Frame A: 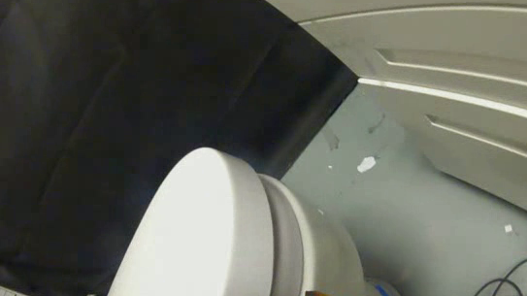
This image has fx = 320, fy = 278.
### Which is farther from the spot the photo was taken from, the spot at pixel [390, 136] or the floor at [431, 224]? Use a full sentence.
Of the spot at pixel [390, 136] and the floor at [431, 224], the more remote from the camera is the spot at pixel [390, 136].

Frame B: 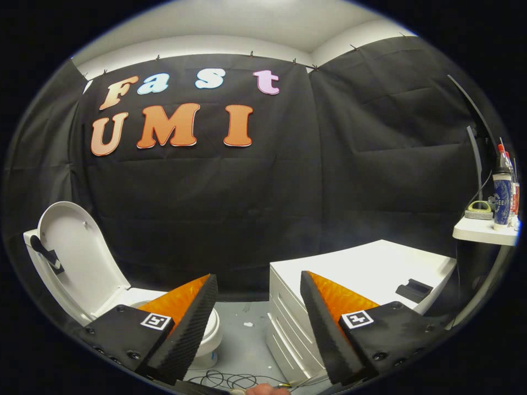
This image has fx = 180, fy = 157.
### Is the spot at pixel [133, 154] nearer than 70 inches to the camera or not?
Yes

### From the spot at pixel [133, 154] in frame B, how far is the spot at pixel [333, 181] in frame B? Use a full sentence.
The direct distance between the spot at pixel [133, 154] in frame B and the spot at pixel [333, 181] in frame B works out to 50.2 inches.

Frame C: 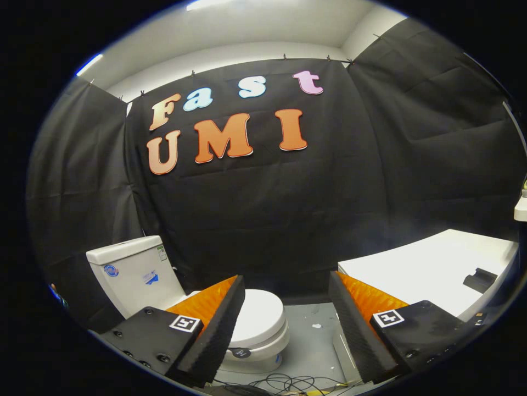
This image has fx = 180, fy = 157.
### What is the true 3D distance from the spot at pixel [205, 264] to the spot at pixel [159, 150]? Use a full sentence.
From the spot at pixel [205, 264] to the spot at pixel [159, 150] it is 40.5 inches.

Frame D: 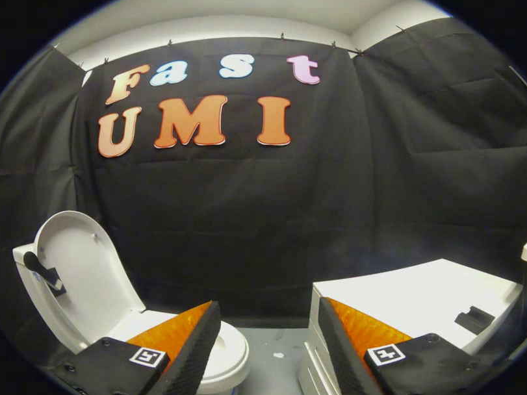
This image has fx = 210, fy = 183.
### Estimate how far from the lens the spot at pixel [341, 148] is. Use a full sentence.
The depth of the spot at pixel [341, 148] is 41.6 inches.

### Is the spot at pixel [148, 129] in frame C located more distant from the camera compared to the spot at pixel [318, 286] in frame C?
Yes

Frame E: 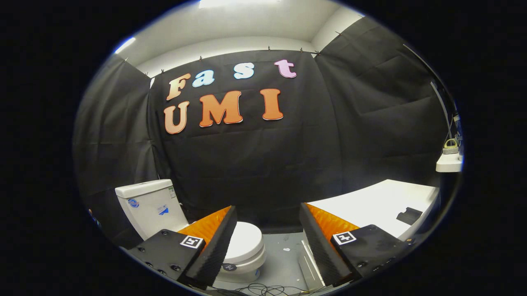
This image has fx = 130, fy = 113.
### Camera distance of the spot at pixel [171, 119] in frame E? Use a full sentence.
Relative to the camera, the spot at pixel [171, 119] in frame E sits at a depth of 42.1 inches.

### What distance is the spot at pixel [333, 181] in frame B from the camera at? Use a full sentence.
The z-distance from the camera to the spot at pixel [333, 181] in frame B is 41.9 inches.

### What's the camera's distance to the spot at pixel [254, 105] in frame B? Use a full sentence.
The camera's distance to the spot at pixel [254, 105] in frame B comes out to 40.7 inches.

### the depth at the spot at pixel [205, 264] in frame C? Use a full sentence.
The depth of the spot at pixel [205, 264] in frame C is 46.0 inches.

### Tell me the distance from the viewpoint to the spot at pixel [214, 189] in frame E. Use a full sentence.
The spot at pixel [214, 189] in frame E lies at roughly 42.9 inches from the camera.

